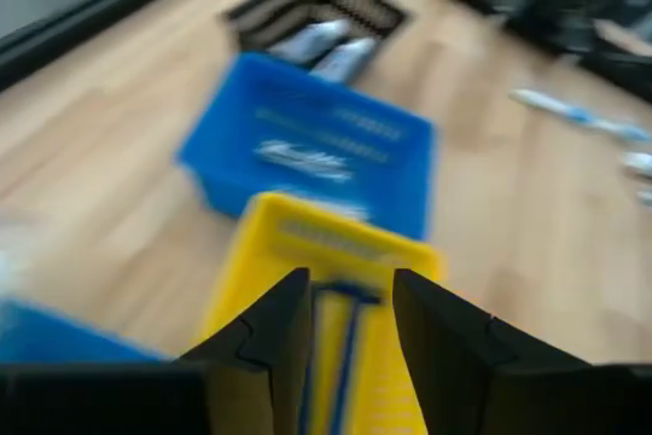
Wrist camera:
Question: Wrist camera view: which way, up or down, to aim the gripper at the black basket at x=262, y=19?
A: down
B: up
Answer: B

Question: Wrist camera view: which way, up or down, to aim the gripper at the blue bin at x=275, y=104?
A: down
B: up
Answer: B

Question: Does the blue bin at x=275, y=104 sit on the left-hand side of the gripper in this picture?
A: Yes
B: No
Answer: A

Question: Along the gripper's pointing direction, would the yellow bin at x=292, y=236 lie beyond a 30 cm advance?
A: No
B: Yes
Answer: A

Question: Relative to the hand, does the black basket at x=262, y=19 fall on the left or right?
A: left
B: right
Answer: A

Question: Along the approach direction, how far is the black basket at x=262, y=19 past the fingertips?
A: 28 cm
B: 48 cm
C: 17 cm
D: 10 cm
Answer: A

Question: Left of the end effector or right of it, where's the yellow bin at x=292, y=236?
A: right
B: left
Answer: B

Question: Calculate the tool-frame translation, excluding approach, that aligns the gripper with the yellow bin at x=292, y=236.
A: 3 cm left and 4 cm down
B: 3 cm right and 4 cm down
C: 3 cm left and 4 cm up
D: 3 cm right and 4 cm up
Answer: A

